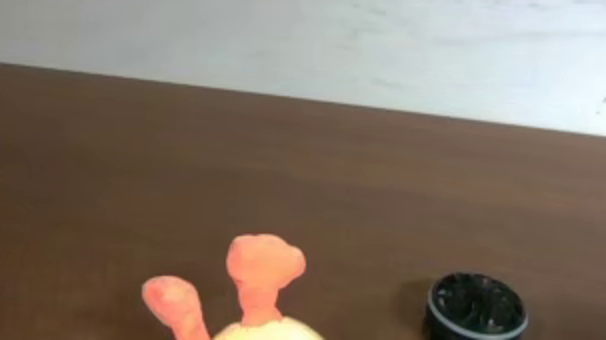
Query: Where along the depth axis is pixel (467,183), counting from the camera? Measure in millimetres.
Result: 515
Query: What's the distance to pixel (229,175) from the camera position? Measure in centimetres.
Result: 50.2
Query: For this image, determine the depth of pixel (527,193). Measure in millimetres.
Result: 509
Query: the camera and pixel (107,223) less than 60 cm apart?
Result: yep
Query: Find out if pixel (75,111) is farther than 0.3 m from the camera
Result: yep
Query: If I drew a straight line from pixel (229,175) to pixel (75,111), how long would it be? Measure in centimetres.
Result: 18.2
